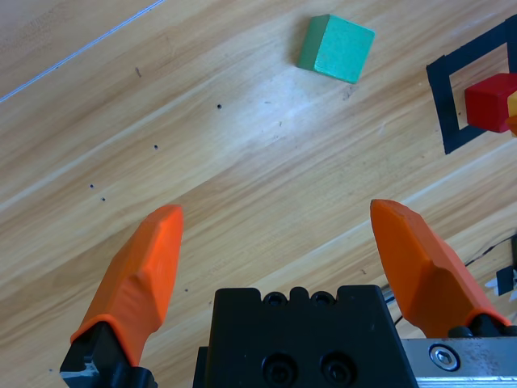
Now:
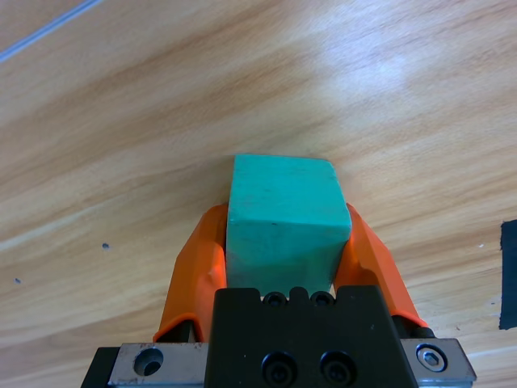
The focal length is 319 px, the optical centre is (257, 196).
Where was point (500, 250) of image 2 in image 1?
[430, 86]
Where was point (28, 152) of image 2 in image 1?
[189, 38]
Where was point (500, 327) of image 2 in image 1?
[445, 152]
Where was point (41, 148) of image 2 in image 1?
[197, 34]
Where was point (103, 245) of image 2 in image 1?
[218, 105]
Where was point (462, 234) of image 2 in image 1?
[409, 76]
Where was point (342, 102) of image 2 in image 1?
out of view
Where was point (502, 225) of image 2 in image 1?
[426, 68]
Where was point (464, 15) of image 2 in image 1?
out of view
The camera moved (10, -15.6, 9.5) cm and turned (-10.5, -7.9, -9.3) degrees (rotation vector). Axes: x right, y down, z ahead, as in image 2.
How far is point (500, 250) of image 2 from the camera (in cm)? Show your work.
Same point in image 1: (430, 86)
Lens distortion: small
With the camera's turn undone = (430, 86) rotated by (10.5, 7.9, 9.3) degrees = (534, 40)
Parallax in y = 40 - 250 = -210 px
Pixels from centre = 40 - 196 = -156 px
Depth = (focal length · move down - pixels from centre · move ahead) / parallax = (319 · (-15.6) - (-156) · 9.5) / (-210) = (-4976.4 - (-1482)) / (-210) = -3494.4 / (-210) = 16.6 cm
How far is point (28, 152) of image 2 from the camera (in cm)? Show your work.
Same point in image 1: (189, 38)
Lens distortion: small
With the camera's turn undone = (189, 38) rotated by (10.5, 7.9, 9.3) degrees = (263, -46)
Parallax in x = 263 - 28 = 235 px
Pixels from centre = 263 - 257 = 6 px
Depth = (focal length · move right - pixels from centre · move ahead) / parallax = (319 · 10 - 6 · 9.5) / 235 = (3190 - 57) / 235 = 3133 / 235 = 13.3 cm
